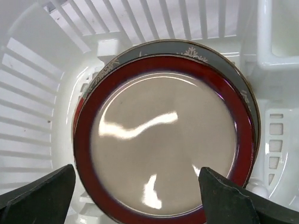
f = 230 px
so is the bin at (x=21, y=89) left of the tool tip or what yes
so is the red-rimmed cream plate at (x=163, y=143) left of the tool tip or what no
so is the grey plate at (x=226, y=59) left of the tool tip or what no
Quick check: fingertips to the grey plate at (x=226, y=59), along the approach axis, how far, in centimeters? approximately 15.1 centimeters
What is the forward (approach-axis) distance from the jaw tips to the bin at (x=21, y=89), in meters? approximately 0.182 meters
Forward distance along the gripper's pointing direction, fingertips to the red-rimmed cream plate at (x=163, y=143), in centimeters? approximately 8.6 centimeters
